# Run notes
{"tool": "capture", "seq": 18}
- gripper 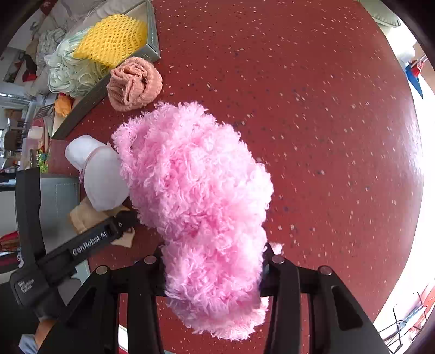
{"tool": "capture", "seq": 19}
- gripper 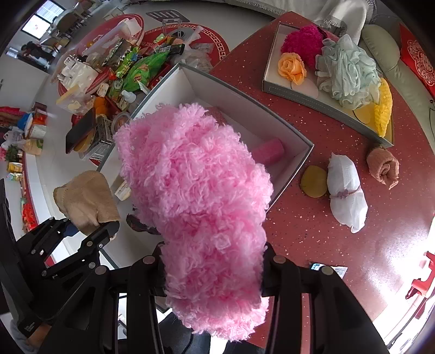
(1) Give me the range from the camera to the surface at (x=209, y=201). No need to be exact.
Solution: 7 centimeters.
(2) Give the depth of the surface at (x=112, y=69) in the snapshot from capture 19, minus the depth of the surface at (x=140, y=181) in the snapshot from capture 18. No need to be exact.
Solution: 33 centimeters.
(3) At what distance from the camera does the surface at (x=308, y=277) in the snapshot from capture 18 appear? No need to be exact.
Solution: 7 centimeters.
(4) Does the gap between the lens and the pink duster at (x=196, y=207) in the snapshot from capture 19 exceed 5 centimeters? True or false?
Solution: True.
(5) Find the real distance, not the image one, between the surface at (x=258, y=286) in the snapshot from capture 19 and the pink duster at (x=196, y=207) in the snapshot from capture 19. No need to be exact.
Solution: 5 centimeters.
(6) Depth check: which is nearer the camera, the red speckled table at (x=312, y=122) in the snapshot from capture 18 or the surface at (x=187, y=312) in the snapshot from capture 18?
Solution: The surface at (x=187, y=312) in the snapshot from capture 18.
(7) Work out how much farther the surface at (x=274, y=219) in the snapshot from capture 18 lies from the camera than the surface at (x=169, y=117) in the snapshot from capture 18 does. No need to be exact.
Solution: 7 centimeters.
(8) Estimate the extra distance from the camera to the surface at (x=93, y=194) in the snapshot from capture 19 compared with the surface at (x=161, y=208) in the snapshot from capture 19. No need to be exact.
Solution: 8 centimeters.
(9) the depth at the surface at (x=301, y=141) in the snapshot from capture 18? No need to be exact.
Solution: 14 centimeters.
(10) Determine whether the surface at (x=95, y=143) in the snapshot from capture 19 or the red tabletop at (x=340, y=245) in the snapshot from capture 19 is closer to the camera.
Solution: The red tabletop at (x=340, y=245) in the snapshot from capture 19.
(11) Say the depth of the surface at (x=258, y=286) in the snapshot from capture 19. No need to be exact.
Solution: 7 centimeters.
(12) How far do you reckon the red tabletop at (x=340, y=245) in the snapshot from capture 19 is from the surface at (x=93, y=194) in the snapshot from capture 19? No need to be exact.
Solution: 38 centimeters.
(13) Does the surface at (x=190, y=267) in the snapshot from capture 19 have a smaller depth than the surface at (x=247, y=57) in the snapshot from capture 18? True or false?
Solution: True.
